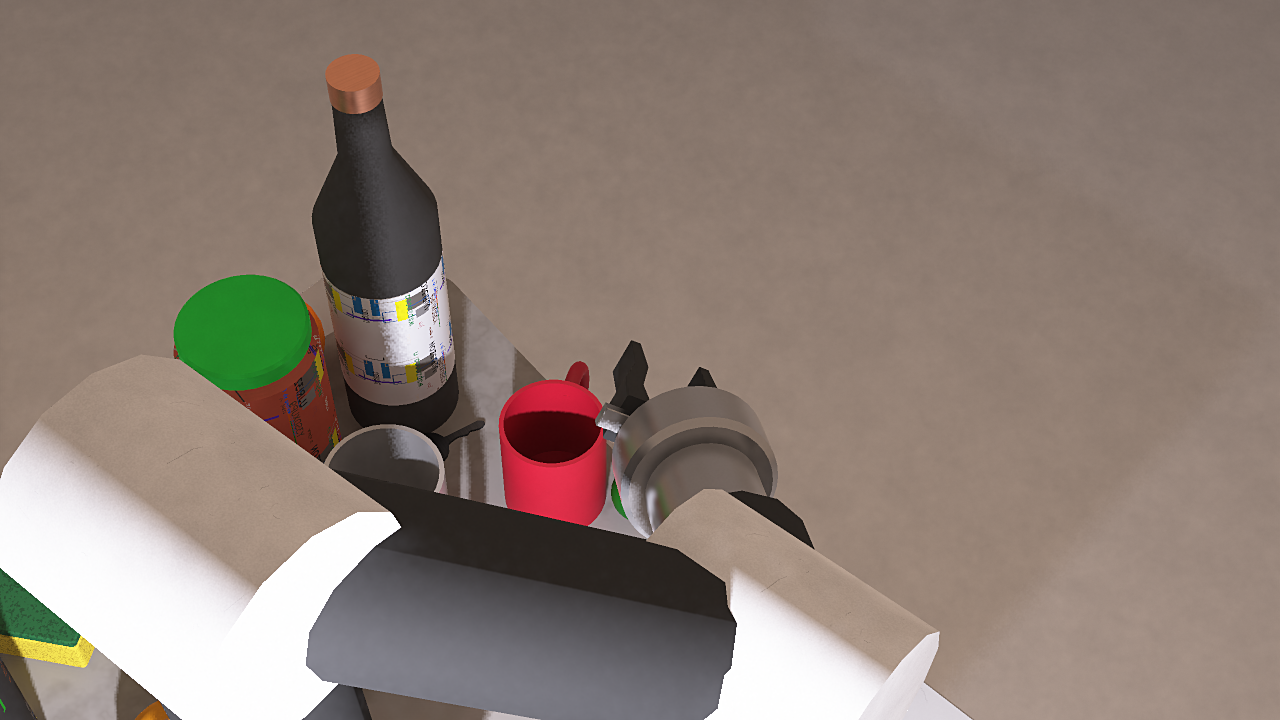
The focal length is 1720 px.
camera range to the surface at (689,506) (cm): 73
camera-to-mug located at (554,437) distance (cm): 115
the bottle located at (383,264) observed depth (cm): 102
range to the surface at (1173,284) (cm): 232
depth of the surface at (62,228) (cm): 236
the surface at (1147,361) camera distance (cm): 224
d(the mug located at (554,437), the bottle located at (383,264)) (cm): 19
